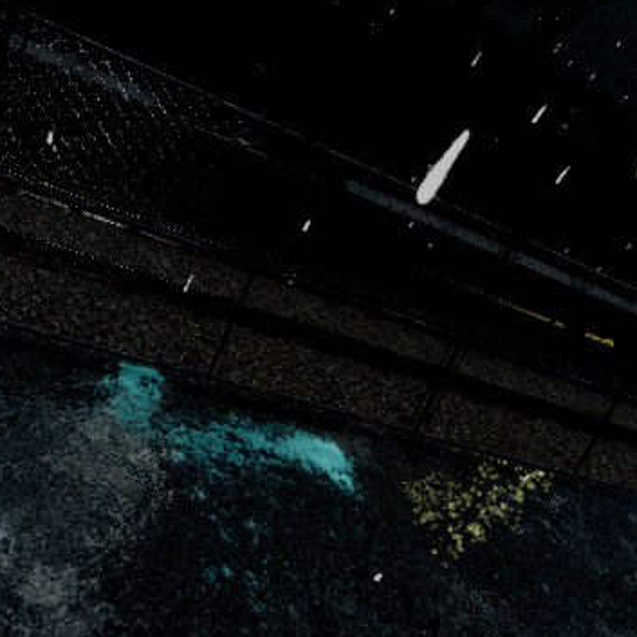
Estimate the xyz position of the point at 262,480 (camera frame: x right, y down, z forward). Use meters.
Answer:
(-0.37, 1.07, 4.07)

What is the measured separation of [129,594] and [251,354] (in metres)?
2.88

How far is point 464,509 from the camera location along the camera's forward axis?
5306 millimetres

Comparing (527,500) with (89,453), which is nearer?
(89,453)

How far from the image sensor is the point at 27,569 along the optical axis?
2722 millimetres

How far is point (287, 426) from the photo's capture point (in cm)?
490

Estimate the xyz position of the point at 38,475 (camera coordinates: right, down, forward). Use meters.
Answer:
(-1.50, 0.82, 3.24)

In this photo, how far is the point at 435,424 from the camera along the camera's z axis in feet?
18.5

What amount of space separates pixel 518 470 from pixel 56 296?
4.80 metres

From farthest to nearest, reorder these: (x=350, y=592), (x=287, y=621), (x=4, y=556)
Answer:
(x=350, y=592) > (x=287, y=621) > (x=4, y=556)

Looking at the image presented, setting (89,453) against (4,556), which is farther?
(89,453)

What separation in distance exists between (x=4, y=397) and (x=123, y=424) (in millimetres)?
738

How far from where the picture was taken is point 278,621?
10.9ft

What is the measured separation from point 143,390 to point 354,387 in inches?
89.2

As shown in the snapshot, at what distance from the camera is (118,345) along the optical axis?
187 inches

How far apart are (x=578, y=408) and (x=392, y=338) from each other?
3250 millimetres

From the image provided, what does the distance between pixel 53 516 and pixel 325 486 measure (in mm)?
1911

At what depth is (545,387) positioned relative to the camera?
940 centimetres

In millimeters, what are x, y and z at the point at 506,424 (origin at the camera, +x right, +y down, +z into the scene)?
(2181, 1193, 6857)

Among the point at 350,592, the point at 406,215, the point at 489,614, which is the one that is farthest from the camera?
the point at 406,215

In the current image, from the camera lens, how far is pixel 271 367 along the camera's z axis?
5540mm

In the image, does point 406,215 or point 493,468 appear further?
point 406,215

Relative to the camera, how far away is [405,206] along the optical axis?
1031cm
